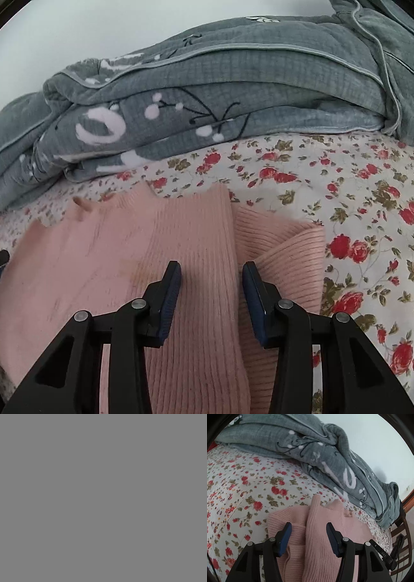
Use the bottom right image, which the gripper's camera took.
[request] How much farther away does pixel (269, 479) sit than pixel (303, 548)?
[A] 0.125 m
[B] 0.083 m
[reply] B
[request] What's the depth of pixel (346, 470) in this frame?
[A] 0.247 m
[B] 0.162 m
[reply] A
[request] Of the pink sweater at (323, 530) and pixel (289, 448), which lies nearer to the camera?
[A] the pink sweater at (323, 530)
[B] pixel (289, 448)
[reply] A
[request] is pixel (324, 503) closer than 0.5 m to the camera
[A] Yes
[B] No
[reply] A
